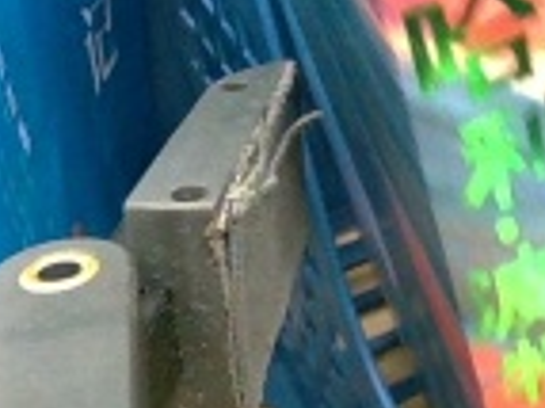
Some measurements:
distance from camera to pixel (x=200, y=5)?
The camera is 22.4 cm from pixel (x=200, y=5).
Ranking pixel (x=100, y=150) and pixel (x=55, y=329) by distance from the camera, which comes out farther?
Pixel (x=100, y=150) is deeper.
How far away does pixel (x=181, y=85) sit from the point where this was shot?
Around 27.7 cm.
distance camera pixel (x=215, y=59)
Pixel (x=215, y=59) sits about 23.2 cm away.
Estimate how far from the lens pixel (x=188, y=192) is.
Estimated at 8.4 cm.
